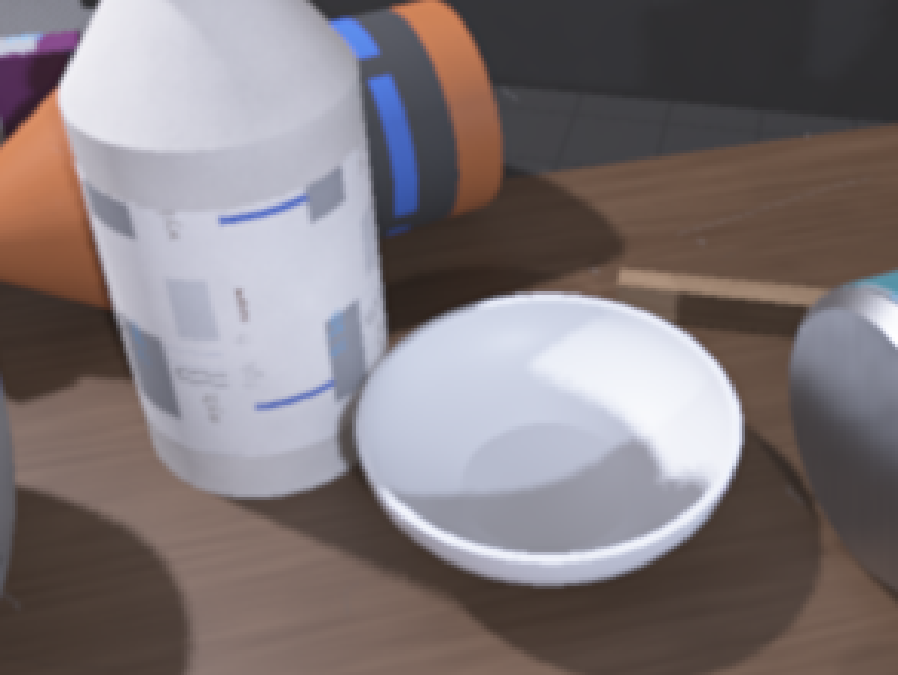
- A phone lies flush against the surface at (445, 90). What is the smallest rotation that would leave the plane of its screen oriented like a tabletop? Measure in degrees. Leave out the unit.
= 51
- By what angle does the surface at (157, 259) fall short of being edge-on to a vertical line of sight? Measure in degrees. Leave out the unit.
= 0
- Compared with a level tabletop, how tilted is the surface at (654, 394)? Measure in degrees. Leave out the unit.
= 42
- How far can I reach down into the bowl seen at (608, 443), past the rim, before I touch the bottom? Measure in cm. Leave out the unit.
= 2.5
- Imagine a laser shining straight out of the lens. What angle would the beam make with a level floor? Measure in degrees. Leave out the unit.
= 40
